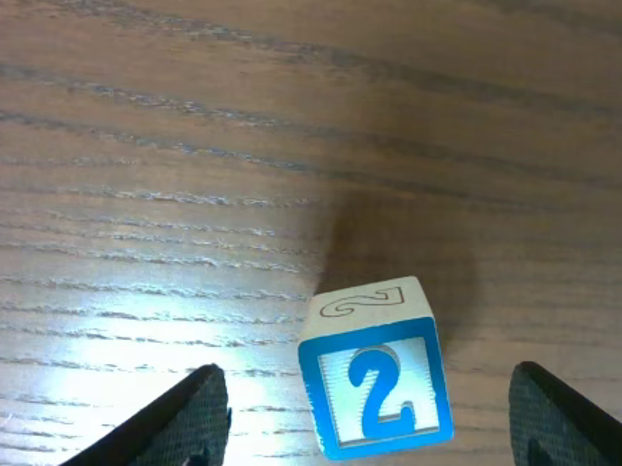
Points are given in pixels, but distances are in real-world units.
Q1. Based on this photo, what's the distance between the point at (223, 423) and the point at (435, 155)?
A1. Approximately 3.2 in

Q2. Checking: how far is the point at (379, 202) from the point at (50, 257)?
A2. Approximately 3.5 in

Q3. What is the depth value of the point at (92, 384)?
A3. Approximately 5.5 in

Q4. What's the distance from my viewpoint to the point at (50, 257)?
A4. Approximately 5.3 in

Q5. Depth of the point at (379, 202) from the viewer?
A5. Approximately 4.8 in

